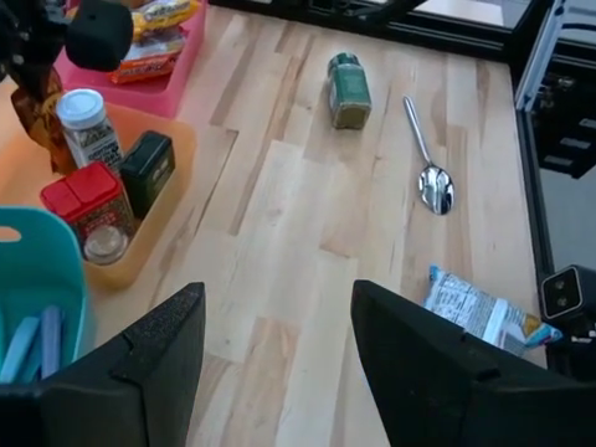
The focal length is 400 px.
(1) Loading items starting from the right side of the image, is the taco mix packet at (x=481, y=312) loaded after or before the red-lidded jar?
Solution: before
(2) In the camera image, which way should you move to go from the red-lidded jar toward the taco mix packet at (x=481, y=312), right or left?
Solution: right
